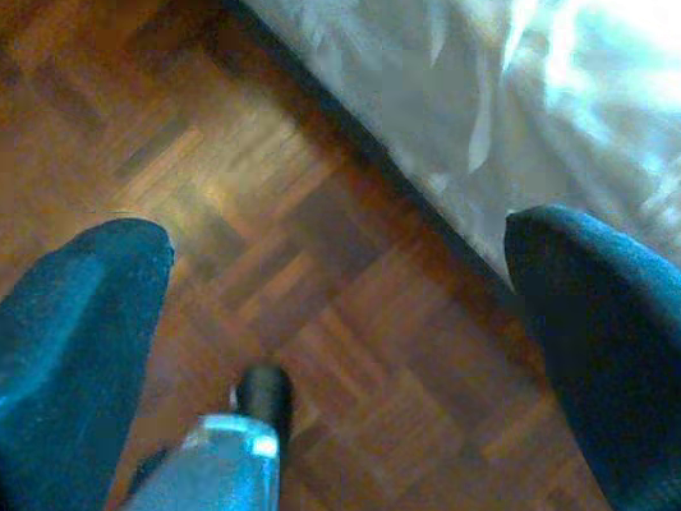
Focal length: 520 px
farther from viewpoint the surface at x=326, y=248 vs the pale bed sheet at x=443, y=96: surface at x=326, y=248
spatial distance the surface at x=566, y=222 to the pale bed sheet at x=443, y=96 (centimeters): 22.2
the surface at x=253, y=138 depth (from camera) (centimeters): 66.9
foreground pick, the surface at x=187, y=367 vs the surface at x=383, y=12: surface at x=383, y=12
